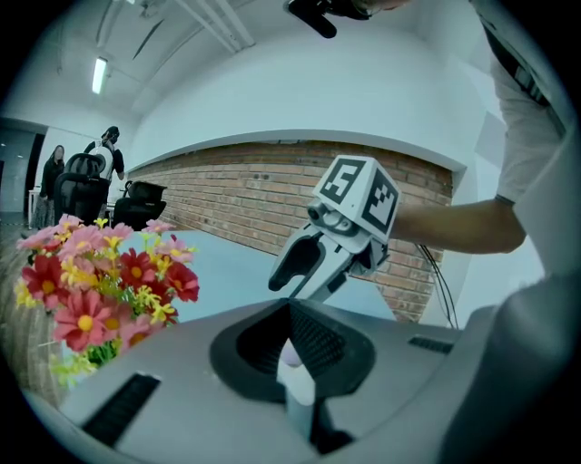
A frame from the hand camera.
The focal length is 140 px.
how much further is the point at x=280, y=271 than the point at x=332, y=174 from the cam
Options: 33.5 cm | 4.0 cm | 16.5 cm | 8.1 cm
4.0 cm

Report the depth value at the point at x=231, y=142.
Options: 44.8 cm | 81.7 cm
81.7 cm

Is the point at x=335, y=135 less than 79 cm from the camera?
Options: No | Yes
Yes

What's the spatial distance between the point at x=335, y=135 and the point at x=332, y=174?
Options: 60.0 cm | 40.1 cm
60.0 cm

